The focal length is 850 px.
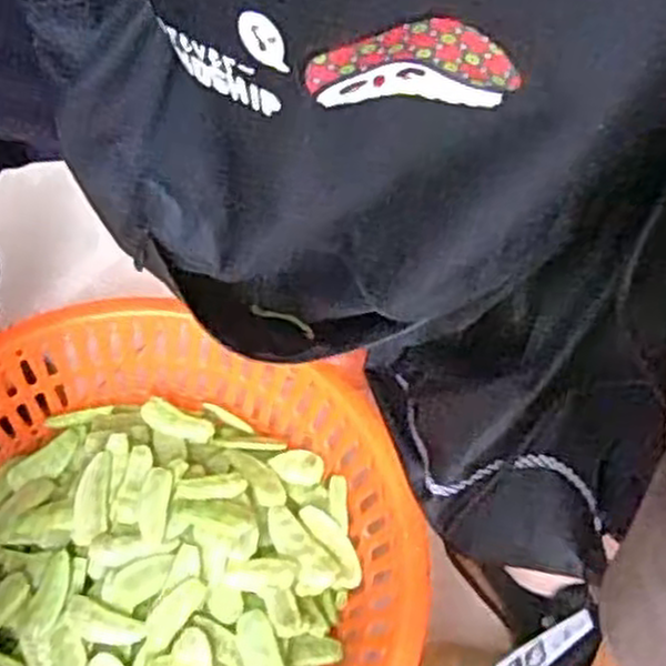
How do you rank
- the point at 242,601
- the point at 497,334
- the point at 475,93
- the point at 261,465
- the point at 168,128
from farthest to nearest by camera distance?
the point at 261,465 → the point at 242,601 → the point at 497,334 → the point at 168,128 → the point at 475,93

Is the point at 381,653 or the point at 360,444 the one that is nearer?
the point at 381,653

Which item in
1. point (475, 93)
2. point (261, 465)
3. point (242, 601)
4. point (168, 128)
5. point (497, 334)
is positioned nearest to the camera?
point (475, 93)

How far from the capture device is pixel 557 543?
0.56 metres

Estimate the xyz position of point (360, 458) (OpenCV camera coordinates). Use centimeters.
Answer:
(1.5, 8.6, 59.3)

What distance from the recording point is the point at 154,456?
0.62 meters

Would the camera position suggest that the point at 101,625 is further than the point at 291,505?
No

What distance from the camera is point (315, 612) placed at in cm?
58.4

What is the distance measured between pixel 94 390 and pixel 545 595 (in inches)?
13.92

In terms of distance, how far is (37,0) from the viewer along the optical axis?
403 millimetres

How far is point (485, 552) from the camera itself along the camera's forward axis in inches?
23.52

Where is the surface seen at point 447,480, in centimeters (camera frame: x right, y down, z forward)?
(6.5, 8.7, 52.4)

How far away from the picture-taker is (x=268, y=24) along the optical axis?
238 millimetres

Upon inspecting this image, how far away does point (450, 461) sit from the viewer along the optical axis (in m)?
0.52

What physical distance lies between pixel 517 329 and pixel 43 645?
0.37m

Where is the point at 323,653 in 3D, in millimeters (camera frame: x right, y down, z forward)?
(-10, 215, 581)

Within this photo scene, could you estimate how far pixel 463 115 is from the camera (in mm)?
272

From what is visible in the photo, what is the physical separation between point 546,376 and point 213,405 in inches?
11.78

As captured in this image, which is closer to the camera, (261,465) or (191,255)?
(191,255)

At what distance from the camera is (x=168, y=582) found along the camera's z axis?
562 millimetres

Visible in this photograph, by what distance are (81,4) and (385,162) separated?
0.648 ft

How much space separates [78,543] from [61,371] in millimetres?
129

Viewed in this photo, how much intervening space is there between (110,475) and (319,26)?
44.5 cm
